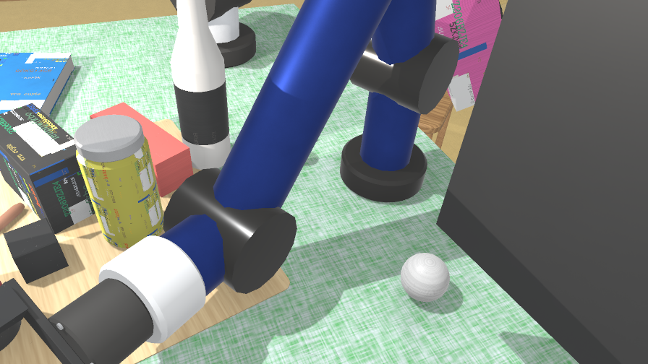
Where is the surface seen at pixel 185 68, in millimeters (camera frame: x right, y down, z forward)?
(-152, -124, 524)

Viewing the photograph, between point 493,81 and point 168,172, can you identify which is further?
point 168,172

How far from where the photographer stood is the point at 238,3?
79.5 cm

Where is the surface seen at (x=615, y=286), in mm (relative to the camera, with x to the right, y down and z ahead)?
(157, 57, 258)

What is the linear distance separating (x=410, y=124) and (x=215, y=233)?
0.264m

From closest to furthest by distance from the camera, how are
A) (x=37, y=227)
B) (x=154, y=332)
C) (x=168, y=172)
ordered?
(x=154, y=332)
(x=37, y=227)
(x=168, y=172)

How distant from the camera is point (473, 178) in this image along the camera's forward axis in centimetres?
32.8

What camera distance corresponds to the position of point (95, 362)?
31.5cm

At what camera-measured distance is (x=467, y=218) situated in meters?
0.345

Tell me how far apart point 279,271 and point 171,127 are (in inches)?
11.91

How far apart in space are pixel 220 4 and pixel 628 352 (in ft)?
2.293

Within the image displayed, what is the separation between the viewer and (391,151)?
1.859 ft

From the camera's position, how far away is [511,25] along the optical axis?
26.6 centimetres

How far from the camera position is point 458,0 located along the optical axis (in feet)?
1.784

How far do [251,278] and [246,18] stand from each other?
2.338ft

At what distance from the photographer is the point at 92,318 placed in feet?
1.057

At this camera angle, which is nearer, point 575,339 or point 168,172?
point 575,339

